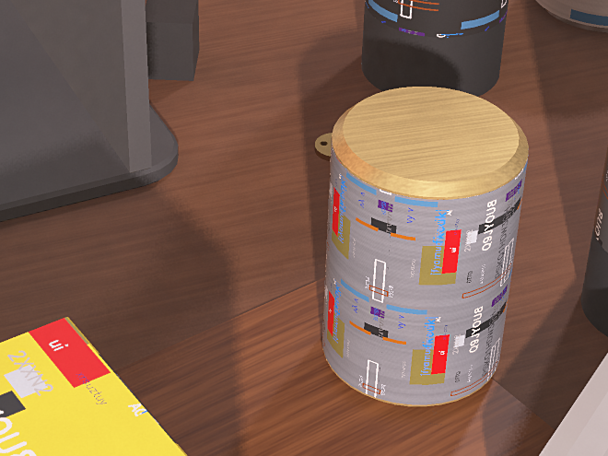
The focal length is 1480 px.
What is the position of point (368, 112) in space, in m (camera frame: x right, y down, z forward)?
(0.025, -0.044, 0.566)

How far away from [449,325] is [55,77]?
12.03 inches

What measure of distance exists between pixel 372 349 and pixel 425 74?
0.238 m

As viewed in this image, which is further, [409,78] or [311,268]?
[409,78]

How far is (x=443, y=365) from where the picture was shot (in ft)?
1.897

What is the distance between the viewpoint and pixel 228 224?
2.278 ft

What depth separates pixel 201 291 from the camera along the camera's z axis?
654mm

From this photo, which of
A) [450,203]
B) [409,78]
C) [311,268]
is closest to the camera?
[450,203]

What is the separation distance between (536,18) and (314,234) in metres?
0.251

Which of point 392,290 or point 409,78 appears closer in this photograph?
point 392,290

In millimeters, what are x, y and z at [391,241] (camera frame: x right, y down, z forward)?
(32, 5, 545)

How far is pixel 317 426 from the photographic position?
0.585 metres

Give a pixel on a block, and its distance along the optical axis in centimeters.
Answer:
(172, 38), 78.3 centimeters

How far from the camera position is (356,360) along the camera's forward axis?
587mm

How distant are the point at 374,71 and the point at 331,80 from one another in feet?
0.081

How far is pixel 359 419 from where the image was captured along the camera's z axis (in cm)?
58.9

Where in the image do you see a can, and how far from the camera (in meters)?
(421,243), 0.542 meters

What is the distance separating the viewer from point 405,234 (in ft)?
1.774

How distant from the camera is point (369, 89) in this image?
79.6 cm
